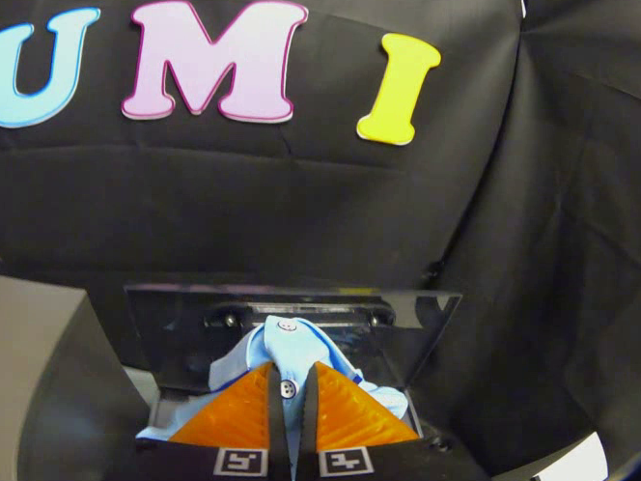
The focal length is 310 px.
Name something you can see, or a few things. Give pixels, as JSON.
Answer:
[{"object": "light-blue buttoned shirt", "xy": [279, 345]}, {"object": "raised clear lid", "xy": [415, 330]}]

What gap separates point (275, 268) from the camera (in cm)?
80.7

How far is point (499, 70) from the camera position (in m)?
0.601

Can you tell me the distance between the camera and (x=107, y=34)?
369 mm

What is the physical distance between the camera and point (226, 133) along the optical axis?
23.25 inches

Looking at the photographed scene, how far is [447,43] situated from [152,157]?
0.750 m

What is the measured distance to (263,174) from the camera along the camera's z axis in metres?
0.662

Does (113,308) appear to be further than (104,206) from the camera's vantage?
Yes

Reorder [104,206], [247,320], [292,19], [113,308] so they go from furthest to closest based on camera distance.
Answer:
[113,308] → [104,206] → [292,19] → [247,320]

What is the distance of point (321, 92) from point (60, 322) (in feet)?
2.077

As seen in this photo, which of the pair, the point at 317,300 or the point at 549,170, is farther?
the point at 549,170

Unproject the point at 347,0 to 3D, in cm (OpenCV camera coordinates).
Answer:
(6.9, -56.8, 44.9)

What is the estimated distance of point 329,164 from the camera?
2.244 feet

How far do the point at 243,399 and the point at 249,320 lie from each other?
204 millimetres

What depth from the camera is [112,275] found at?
686mm

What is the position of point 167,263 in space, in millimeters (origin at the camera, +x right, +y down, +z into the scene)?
(-387, 69, 721)

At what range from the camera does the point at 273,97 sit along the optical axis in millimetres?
565

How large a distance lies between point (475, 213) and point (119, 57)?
1011mm
